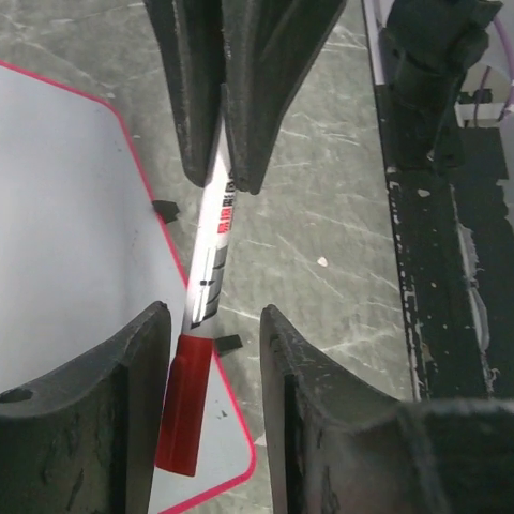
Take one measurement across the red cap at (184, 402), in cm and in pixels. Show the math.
Physical size ≈ 3.8 cm
Edge pixels: (174, 472), (194, 336)
Apparent size = √((194 − 174)² + (472 − 336)²) = 137 px
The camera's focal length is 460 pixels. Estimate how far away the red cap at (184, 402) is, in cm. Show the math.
Distance = focal length × physical size ÷ apparent size = 460 × 3.8 ÷ 137 = 12.8 cm
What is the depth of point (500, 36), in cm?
54.0
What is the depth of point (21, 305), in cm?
29.4
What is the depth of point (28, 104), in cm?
41.4
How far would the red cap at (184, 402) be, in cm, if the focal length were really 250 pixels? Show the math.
Distance = focal length × physical size ÷ apparent size = 250 × 3.8 ÷ 137 = 6.9 cm
